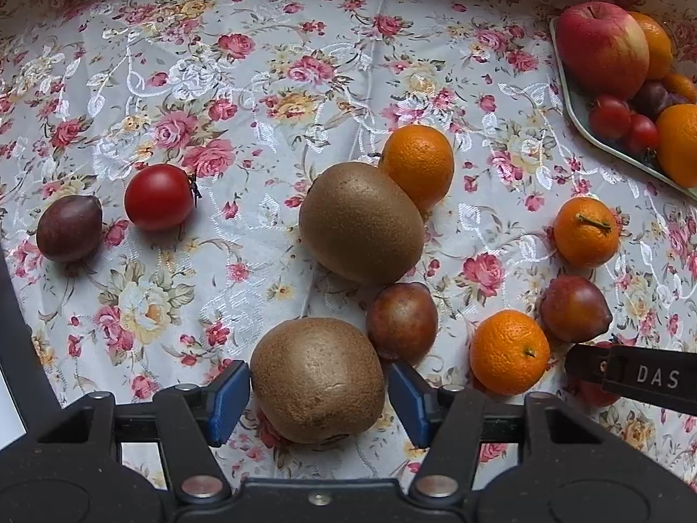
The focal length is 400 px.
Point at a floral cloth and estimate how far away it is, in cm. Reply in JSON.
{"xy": [253, 59], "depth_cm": 22.4}
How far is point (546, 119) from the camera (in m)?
0.229
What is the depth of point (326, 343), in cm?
15.2
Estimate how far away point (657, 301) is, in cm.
20.2
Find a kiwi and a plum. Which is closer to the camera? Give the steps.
Kiwi: pixel (315, 370), depth: about 14.6 cm
Plum: pixel (70, 225), depth: about 16.8 cm
Comparison: 14.6 < 16.8
Answer: kiwi
